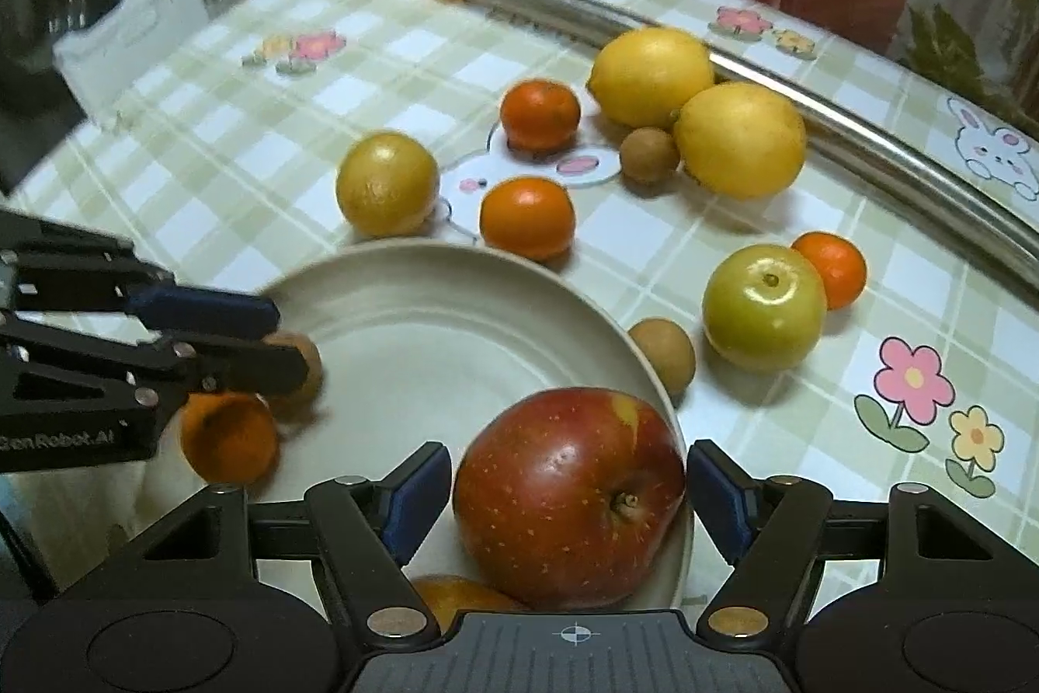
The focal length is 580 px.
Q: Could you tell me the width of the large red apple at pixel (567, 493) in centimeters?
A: 5.7
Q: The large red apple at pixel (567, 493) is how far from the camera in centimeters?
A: 13.5
